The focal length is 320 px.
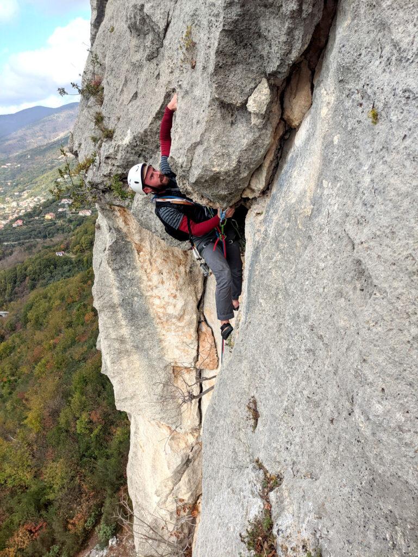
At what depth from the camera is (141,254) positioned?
281 inches

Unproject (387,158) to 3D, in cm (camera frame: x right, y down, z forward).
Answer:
(119, -80, 214)

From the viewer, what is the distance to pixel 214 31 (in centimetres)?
297

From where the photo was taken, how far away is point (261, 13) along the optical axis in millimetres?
2787

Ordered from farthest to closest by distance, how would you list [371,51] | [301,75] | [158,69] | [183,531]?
1. [183,531]
2. [158,69]
3. [301,75]
4. [371,51]

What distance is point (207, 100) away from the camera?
11.0ft

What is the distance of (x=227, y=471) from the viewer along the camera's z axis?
4234 mm

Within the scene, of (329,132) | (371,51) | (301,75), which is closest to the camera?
(371,51)

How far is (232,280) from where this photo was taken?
543 centimetres

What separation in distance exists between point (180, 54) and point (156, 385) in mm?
6985

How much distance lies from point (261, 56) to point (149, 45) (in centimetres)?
293

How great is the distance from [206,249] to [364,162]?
2.88 m

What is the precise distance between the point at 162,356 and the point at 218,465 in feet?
11.9

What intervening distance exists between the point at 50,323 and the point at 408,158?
3226cm

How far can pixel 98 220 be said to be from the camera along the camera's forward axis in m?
8.24

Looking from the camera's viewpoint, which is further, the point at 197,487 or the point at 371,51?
the point at 197,487

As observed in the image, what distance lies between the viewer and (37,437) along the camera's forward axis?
20578 mm

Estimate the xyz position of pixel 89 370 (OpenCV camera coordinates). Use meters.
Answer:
(-7.89, 6.07, 21.44)

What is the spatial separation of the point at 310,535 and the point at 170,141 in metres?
4.89

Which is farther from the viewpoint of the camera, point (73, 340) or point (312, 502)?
point (73, 340)

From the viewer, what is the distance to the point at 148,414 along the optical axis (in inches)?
334

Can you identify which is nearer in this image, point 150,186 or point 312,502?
point 312,502

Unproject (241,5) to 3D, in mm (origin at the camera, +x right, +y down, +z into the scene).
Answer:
(270, -2301, 2725)
